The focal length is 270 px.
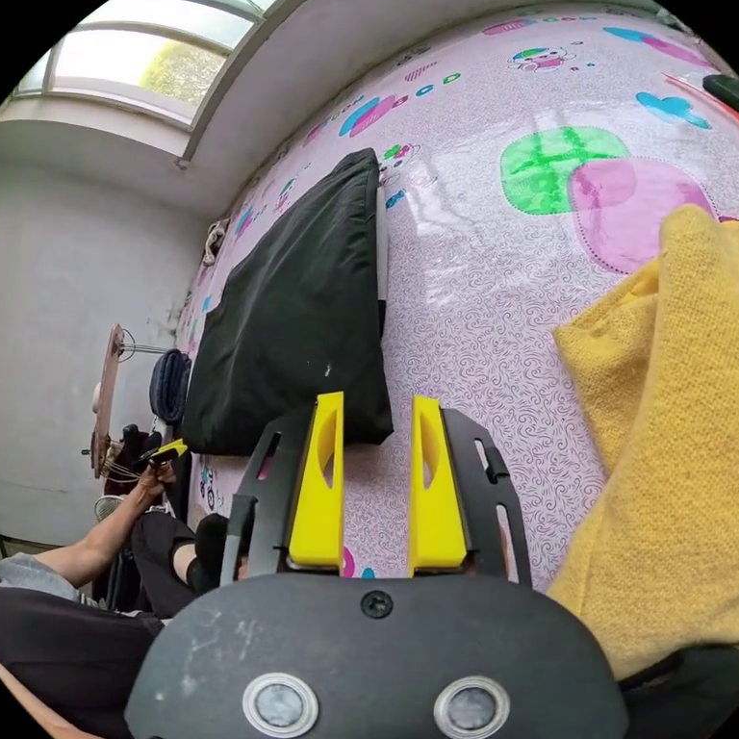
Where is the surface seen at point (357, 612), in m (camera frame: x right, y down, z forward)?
(-0.003, 0.047, 0.040)

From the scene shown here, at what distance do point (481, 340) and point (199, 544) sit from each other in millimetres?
600

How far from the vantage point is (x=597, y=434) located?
16.1 centimetres

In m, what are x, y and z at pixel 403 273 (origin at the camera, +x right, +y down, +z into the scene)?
(0.046, -0.131, 0.357)

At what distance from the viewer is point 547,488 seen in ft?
0.605

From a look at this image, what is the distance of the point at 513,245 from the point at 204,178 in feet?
7.848

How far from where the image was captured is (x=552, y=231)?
232 millimetres

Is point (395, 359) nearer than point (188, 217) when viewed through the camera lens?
Yes

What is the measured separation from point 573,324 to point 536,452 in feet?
0.380

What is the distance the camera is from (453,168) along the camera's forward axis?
1.127 ft

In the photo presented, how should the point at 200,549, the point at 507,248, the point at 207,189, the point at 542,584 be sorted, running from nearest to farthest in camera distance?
the point at 542,584 < the point at 507,248 < the point at 200,549 < the point at 207,189

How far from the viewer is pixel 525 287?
0.797 ft

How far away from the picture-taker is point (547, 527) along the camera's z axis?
17.2 centimetres

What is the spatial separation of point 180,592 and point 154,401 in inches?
40.02

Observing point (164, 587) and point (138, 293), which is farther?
point (138, 293)

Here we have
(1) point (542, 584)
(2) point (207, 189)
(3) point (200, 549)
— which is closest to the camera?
(1) point (542, 584)

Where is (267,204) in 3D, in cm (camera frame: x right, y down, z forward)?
(-44.7, -73.7, 104.2)

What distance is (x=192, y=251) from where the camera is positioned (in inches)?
81.45

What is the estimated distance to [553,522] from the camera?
0.171m

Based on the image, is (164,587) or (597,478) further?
(164,587)

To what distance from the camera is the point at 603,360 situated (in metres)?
0.162

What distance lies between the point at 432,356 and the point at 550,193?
24.6cm

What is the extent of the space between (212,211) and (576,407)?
2.792 meters
